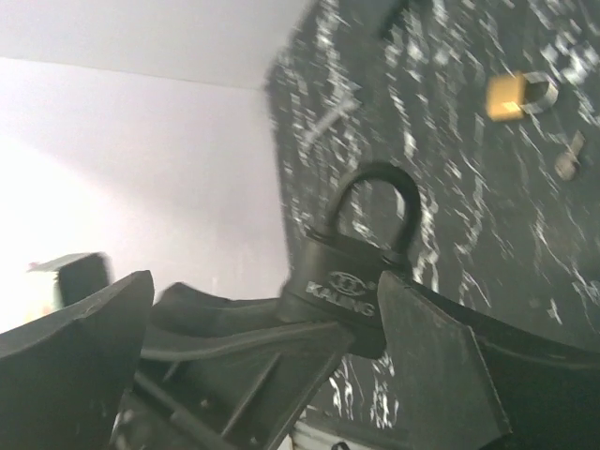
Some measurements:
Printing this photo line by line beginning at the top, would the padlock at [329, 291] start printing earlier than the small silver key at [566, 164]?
No

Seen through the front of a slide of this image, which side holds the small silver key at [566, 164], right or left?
Right

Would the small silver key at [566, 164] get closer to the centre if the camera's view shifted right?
Yes

